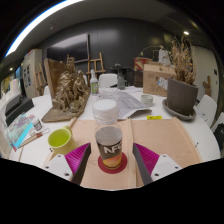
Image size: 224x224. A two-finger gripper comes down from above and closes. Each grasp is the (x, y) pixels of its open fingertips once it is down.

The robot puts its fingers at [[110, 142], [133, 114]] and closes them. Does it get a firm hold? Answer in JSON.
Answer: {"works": false, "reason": "slips"}

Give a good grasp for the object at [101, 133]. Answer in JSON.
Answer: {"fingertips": [[88, 123], [125, 120]]}

